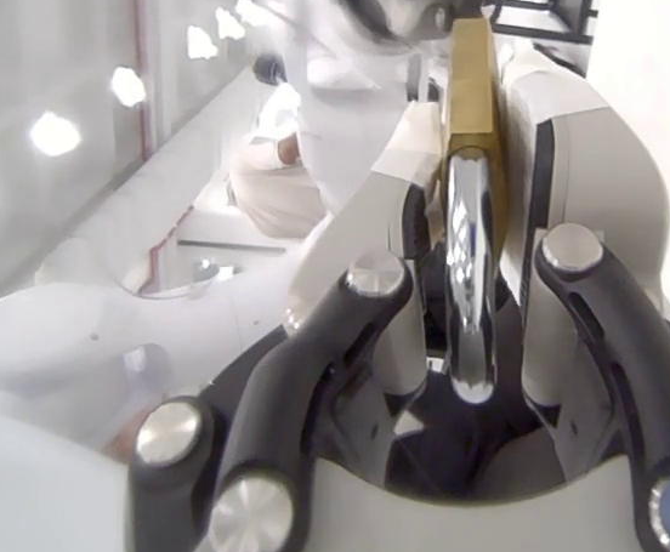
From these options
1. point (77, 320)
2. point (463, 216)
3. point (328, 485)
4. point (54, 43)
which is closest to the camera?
point (328, 485)

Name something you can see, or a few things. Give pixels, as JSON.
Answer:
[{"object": "padlock", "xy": [465, 96]}]

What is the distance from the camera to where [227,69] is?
6407 mm

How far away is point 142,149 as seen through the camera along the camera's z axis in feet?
20.203

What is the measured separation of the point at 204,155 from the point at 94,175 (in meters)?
0.966

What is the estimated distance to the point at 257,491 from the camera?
0.235ft

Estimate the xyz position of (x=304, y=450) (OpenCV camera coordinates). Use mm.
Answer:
(-3, 20, 78)

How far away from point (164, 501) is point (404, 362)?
0.037 meters

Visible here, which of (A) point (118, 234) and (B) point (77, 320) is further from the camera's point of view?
(A) point (118, 234)

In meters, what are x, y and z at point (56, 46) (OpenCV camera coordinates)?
(-2.195, -1.790, 4.934)

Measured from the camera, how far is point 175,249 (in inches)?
239.43

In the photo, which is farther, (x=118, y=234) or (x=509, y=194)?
(x=118, y=234)

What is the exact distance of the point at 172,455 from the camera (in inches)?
3.34

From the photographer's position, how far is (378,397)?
0.314 ft

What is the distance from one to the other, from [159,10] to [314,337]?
20.234ft

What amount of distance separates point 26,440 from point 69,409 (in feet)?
0.442

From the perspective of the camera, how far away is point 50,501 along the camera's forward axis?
0.381 metres

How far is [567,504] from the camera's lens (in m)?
0.065
